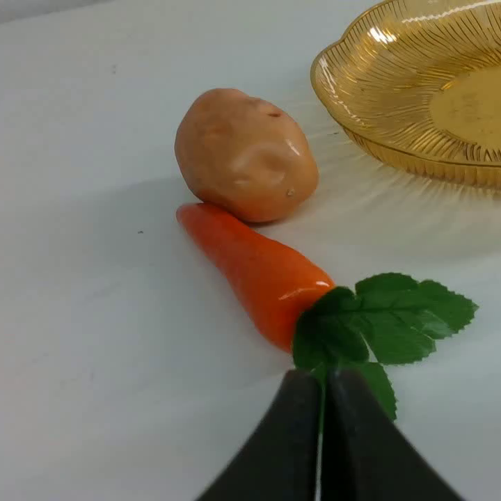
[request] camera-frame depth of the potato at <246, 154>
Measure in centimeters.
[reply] 32.5 centimeters
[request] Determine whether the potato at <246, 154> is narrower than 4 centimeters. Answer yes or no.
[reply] no
